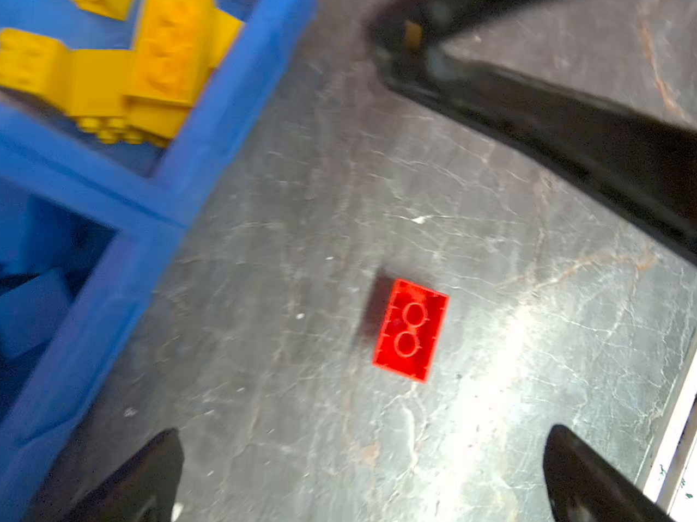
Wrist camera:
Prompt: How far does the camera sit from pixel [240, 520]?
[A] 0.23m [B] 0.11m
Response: A

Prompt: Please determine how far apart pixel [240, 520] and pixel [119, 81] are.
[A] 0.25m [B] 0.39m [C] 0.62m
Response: A

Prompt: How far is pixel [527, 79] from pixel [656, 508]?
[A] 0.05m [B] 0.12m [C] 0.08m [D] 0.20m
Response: C

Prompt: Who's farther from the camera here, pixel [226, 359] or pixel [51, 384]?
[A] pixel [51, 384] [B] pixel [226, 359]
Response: B

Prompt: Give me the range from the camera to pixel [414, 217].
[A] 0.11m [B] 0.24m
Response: B

